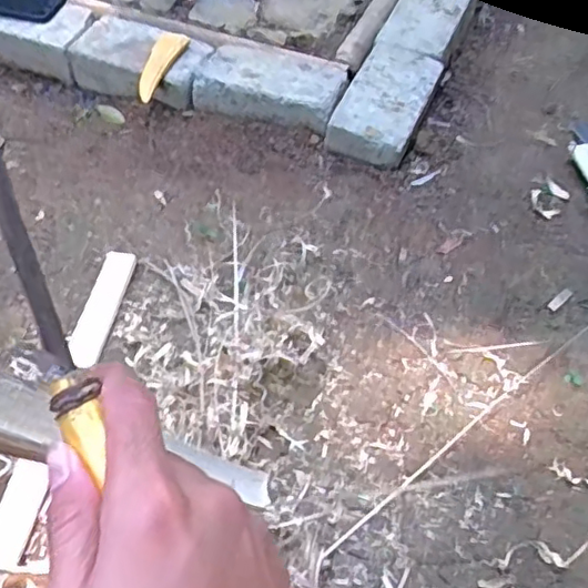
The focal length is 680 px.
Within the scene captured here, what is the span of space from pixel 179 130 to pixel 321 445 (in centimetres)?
53.0

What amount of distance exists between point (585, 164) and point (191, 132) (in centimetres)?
55.0

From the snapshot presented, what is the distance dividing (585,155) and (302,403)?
53.1cm

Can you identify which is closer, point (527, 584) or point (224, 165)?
point (527, 584)

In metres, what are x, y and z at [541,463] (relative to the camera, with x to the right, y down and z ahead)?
(0.252, 0.172, 0.689)

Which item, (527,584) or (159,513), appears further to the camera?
(527,584)

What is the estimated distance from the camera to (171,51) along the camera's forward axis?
3.213 feet

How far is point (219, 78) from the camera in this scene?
95.9 centimetres

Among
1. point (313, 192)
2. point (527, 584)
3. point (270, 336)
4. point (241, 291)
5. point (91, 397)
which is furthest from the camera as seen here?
point (313, 192)

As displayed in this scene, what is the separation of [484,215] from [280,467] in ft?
1.40

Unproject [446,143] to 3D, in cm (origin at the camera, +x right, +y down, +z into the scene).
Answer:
(20.8, -20.5, 93.1)

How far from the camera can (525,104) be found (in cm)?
103.8

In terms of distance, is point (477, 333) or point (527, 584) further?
point (477, 333)

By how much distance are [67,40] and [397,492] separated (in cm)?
82.8

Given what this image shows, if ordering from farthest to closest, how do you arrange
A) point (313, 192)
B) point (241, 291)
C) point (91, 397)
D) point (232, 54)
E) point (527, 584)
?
1. point (232, 54)
2. point (313, 192)
3. point (241, 291)
4. point (527, 584)
5. point (91, 397)

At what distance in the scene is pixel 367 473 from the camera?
26.78 inches

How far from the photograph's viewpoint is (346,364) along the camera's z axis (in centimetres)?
75.6

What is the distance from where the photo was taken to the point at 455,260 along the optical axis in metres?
0.84

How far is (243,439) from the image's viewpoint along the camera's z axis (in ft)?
2.25

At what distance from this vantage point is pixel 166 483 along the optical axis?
20.1cm

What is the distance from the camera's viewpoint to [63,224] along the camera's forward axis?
0.92 m

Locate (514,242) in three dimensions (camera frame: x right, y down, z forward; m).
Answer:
(0.276, -0.065, 0.853)

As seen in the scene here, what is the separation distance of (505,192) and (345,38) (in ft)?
1.21
